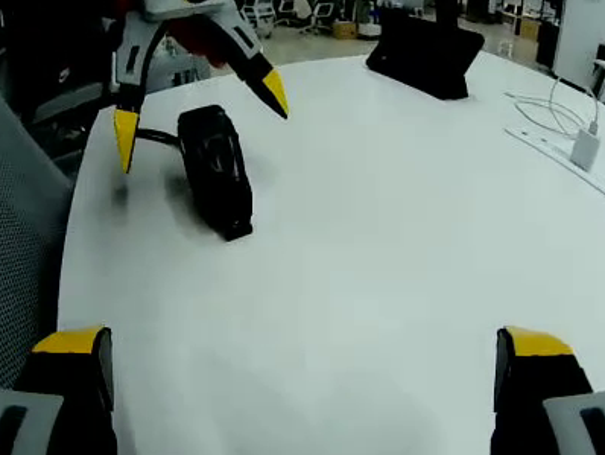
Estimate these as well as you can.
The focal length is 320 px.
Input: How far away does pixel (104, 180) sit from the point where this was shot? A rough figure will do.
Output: 13in
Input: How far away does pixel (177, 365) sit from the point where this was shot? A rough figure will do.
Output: 7in
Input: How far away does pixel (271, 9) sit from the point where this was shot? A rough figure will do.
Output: 152in
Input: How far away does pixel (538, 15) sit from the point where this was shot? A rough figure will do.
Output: 138in
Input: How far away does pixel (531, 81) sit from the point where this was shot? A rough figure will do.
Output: 26in
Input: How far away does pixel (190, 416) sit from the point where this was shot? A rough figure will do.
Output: 6in
